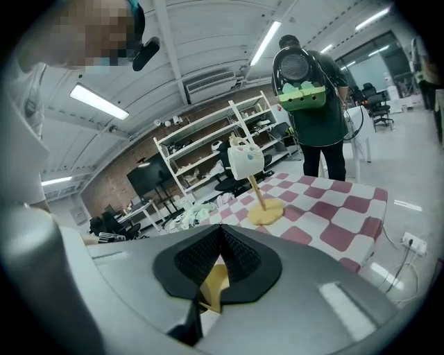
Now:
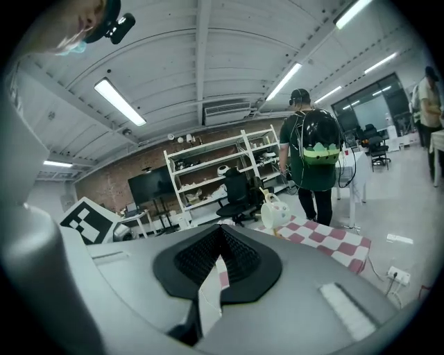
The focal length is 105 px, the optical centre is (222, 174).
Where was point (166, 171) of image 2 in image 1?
[160, 158]
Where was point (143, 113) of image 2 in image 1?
[125, 106]
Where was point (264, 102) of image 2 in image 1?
[249, 68]
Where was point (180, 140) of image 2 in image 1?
[167, 124]
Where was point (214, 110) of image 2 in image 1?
[197, 86]
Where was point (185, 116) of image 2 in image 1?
[169, 98]
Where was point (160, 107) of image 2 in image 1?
[140, 95]
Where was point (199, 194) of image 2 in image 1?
[197, 174]
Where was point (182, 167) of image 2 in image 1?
[174, 150]
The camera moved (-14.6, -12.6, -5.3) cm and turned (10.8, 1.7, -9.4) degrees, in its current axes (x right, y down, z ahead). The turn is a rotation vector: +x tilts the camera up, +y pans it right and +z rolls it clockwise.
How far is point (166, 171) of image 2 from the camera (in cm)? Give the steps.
In image 1: (160, 158)
Lens distortion: too large to triangulate
Depth by eye ~ 236.8 cm
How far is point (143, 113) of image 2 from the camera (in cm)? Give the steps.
In image 1: (125, 106)
Lens distortion: too large to triangulate
Depth by eye ~ 178.0 cm
